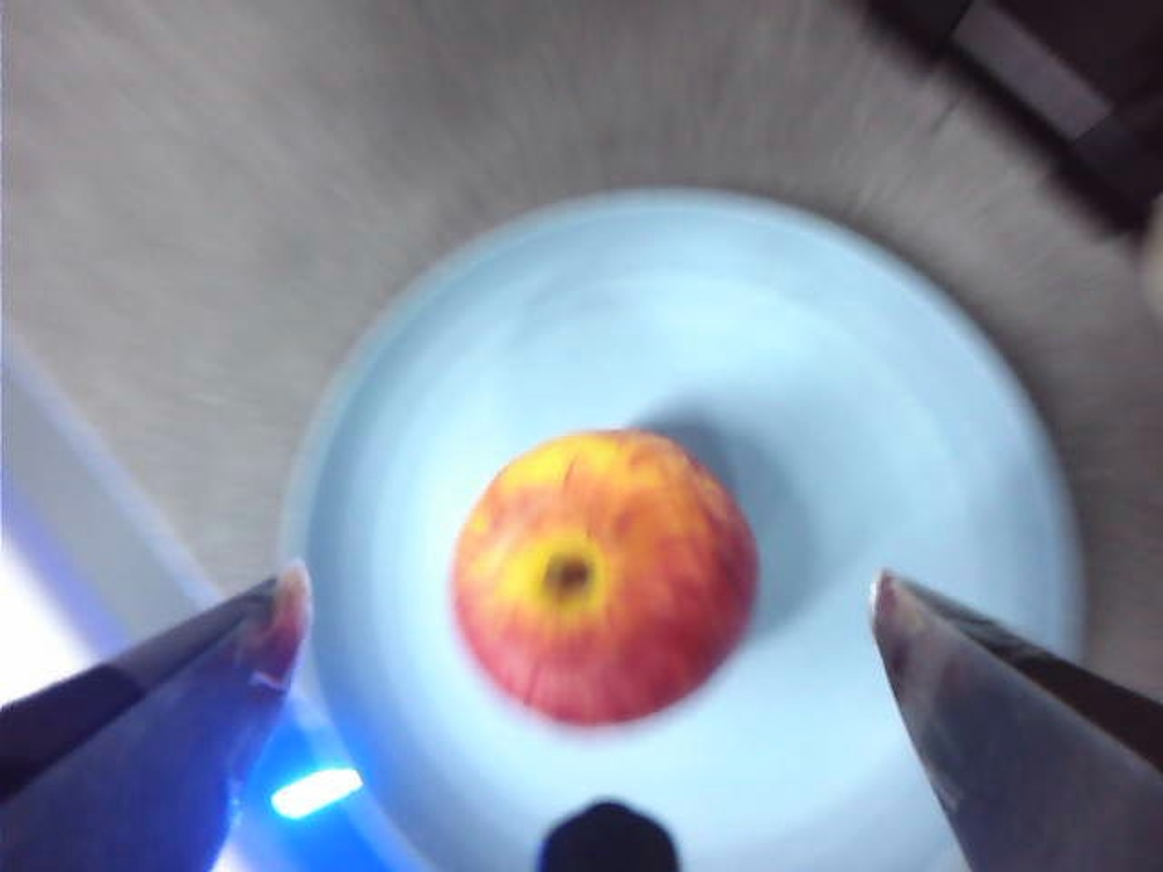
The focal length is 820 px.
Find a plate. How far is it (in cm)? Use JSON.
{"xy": [733, 326], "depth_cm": 22.5}
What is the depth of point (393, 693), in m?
0.24
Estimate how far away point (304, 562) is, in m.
0.23
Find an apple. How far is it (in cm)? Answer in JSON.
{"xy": [607, 564], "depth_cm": 16.8}
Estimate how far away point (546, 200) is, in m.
0.24
